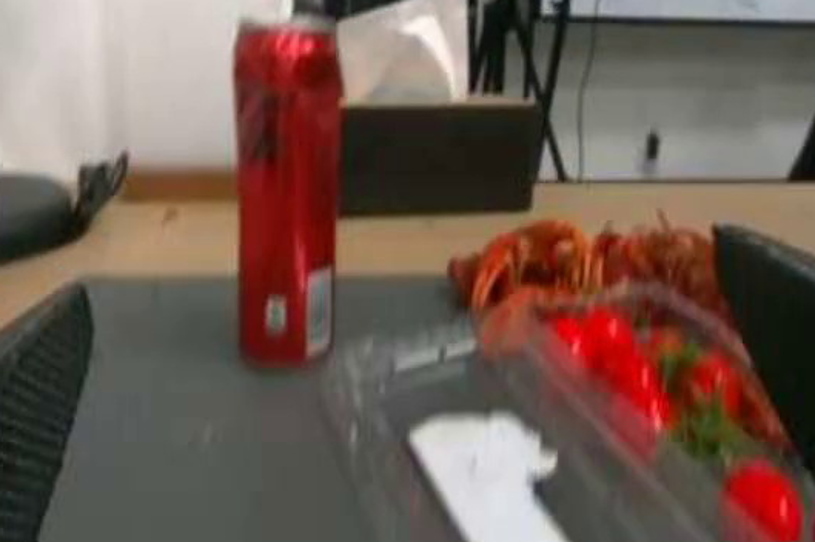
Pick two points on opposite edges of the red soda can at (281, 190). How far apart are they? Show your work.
Physical span: about 5.3 cm
Edge pixels: (239, 190), (338, 190)
Span in the image = 338 - 239 = 99 px
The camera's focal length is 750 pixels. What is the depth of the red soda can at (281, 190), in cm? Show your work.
Distance = focal length * physical span / span in the image = 750 * 5.3 / 99 = 40.2 cm
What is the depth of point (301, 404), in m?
0.39
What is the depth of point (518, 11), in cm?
206.0
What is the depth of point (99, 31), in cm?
73.5
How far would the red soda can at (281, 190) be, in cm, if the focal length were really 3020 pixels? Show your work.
Distance = focal length * physical span / span in the image = 3020 * 5.3 / 99 = 161.7 cm
